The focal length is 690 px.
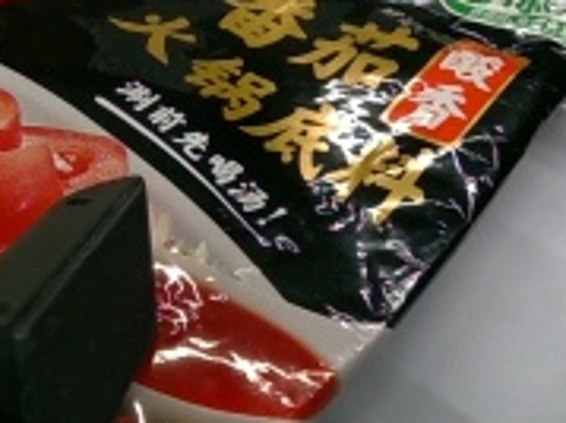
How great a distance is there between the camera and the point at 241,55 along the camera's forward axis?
150 mm

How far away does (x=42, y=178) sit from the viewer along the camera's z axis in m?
0.114

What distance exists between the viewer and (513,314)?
143 millimetres

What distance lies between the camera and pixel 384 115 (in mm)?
134

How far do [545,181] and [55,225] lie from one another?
125 mm

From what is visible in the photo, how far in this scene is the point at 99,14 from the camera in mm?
145

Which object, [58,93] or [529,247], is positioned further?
[529,247]

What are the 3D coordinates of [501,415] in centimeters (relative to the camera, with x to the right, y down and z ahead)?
(4.2, 3.9, 13.1)

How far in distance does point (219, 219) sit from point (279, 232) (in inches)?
0.41

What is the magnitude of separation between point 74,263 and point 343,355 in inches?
1.89

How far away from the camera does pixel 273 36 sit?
6.11 inches

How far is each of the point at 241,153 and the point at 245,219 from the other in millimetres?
16

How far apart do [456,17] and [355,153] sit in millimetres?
48

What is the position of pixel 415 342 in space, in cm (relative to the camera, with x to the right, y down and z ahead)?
(2.7, 2.6, 13.9)

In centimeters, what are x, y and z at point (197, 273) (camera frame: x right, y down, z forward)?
(-1.3, 1.0, 11.1)

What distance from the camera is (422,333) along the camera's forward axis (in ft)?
0.459

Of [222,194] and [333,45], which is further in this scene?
[333,45]

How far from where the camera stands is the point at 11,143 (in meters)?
0.115

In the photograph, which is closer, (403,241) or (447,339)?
(403,241)

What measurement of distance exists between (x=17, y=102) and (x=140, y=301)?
0.168ft

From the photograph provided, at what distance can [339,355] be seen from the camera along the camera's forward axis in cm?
10.5
